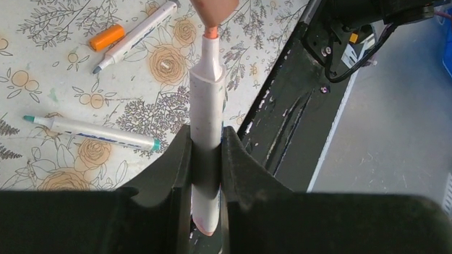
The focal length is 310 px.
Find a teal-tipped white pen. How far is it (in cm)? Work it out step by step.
Location: (61, 125)
Edges: (24, 117), (159, 145)
Apparent span = sqrt((159 - 24)^2 + (145 - 117)^2) = 138 px
Real span: about 11.1 cm
Distance from the camera = focal length * real span / apparent span = 310 * 11.1 / 138 = 24.9 cm
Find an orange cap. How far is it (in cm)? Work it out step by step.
Location: (112, 35)
Edges: (91, 47), (122, 28)
Apparent span = sqrt((122 - 91)^2 + (47 - 28)^2) = 36 px
Real span: about 3.2 cm
Distance from the camera = focal length * real span / apparent span = 310 * 3.2 / 36 = 27.6 cm
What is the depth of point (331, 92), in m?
0.437
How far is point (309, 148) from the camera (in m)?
0.402
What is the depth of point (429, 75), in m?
0.609
